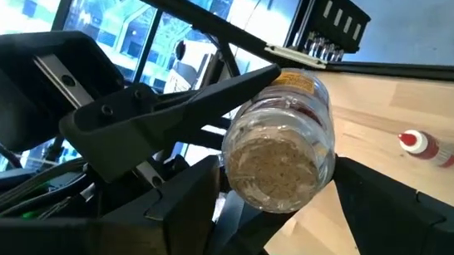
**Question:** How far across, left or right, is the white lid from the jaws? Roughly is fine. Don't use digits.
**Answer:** Right: one hundred ninety-one millimetres.

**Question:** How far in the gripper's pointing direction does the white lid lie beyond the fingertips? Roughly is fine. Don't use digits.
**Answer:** One hundred ninety-eight millimetres.

